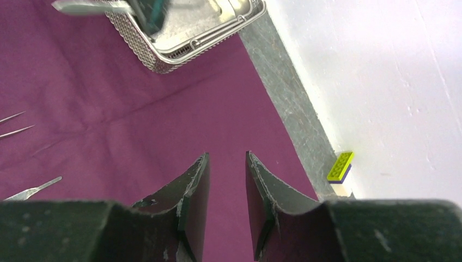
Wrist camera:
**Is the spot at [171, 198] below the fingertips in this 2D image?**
Yes.

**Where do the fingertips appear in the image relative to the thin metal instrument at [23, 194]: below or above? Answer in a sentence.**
The fingertips appear above the thin metal instrument at [23, 194] in the image.

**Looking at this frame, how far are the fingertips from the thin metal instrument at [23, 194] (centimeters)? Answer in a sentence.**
I'd put it at 24.3 cm.

